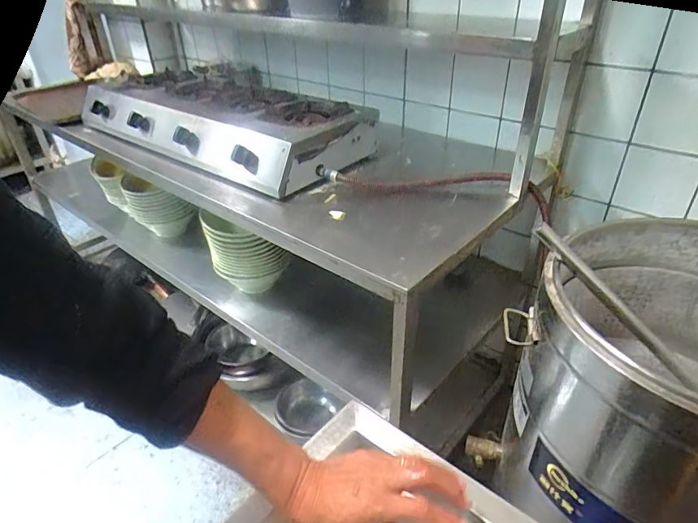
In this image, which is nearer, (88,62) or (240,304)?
(240,304)

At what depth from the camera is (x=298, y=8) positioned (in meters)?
1.206

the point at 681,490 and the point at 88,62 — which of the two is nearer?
the point at 681,490

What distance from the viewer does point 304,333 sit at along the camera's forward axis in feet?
3.728

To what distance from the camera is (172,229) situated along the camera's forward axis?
152.4cm

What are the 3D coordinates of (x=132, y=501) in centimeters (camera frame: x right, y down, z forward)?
(-60.7, 67.2, 128.8)

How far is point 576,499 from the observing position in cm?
70.4

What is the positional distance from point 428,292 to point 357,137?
575mm

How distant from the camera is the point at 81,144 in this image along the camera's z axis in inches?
58.69

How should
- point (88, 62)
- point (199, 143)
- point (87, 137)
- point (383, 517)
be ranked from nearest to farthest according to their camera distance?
point (383, 517)
point (199, 143)
point (87, 137)
point (88, 62)

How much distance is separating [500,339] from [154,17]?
6.427ft

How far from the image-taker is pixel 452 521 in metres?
0.372

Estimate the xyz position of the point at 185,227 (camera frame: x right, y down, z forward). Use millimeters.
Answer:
(-551, -114, 1553)

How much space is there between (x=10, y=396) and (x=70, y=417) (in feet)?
0.693

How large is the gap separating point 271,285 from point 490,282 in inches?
24.42

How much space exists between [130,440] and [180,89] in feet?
3.618

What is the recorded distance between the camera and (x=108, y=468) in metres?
1.379

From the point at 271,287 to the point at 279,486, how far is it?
87.5cm

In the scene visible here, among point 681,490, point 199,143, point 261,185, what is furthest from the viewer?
point 199,143

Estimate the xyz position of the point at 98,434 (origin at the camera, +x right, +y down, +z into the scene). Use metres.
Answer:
(-0.822, 0.570, 1.511)

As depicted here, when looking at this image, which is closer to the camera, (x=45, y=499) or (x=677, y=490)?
(x=677, y=490)

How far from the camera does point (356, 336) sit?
104.4 cm

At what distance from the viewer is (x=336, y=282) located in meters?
1.129
